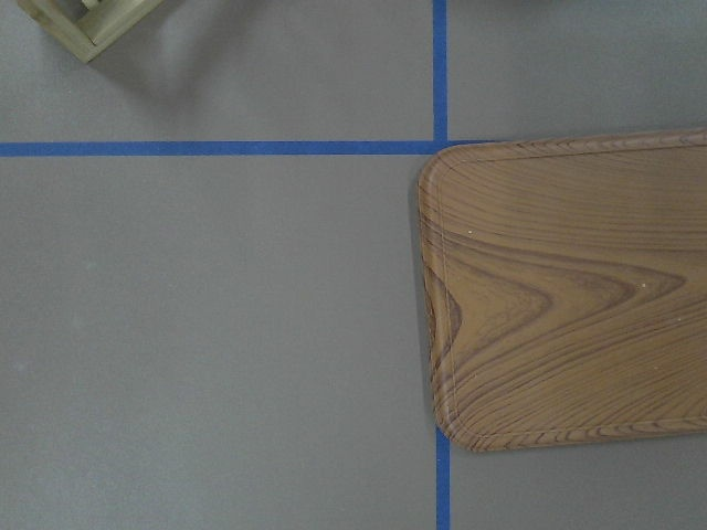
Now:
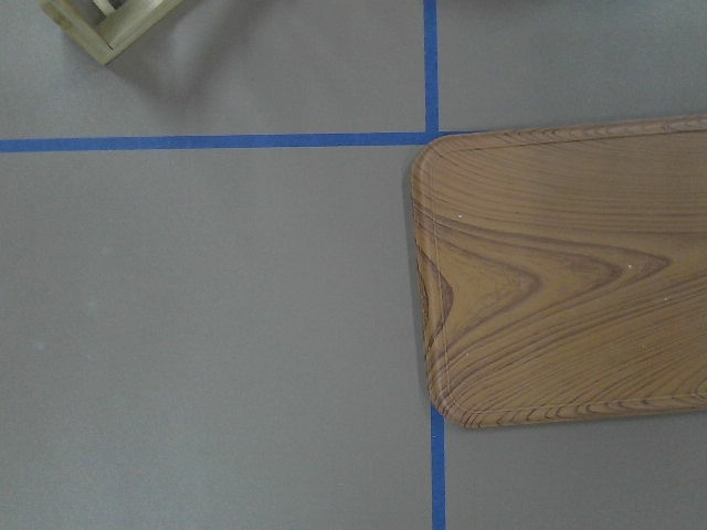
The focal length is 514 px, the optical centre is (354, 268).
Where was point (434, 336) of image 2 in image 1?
[441, 357]
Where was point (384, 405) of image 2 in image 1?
[388, 428]
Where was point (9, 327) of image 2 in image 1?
out of view
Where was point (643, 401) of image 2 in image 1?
[654, 424]
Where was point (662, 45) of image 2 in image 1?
[680, 53]
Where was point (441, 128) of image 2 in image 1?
[450, 137]
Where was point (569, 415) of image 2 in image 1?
[579, 438]
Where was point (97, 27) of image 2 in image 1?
[79, 21]
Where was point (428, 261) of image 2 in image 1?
[435, 278]
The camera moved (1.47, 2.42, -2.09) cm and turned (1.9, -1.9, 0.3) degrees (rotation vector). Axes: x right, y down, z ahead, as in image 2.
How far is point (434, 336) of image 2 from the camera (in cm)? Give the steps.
Match in image 1: (441, 357)
Lens distortion: small
Without the rotation = (441, 357) rotated by (-1.9, 1.9, -0.3) degrees = (460, 375)
Disparity in y = 375 - 336 = 39 px
Pixels from centre = 375 - 268 = 107 px
Depth = (focal length × move down - pixels from centre × move ahead) / disparity = (514 × 2.42 - 107 × (-2.09)) / 39 = (1243.88 - (-223.63)) / 39 = 1467.51 / 39 = 37.6 cm
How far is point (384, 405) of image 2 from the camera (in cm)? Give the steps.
Match in image 1: (388, 428)
Lens distortion: small
Without the rotation = (388, 428) rotated by (-1.9, 1.9, -0.3) degrees = (407, 447)
Disparity in y = 447 - 405 = 42 px
Pixels from centre = 447 - 268 = 179 px
Depth = (focal length × move down - pixels from centre × move ahead) / disparity = (514 × 2.42 - 179 × (-2.09)) / 42 = (1243.88 - (-374.11)) / 42 = 1617.99 / 42 = 38.5 cm
